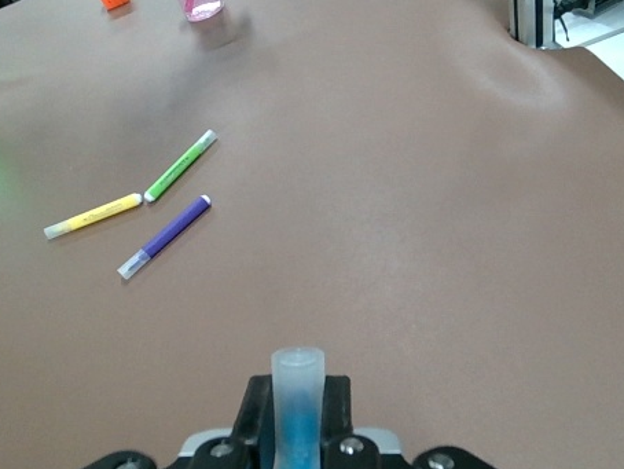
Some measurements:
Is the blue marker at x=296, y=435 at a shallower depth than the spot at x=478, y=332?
Yes.
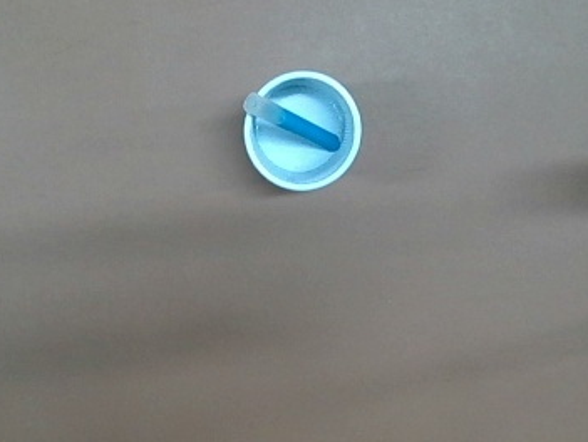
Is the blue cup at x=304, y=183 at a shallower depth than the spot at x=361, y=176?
Yes.
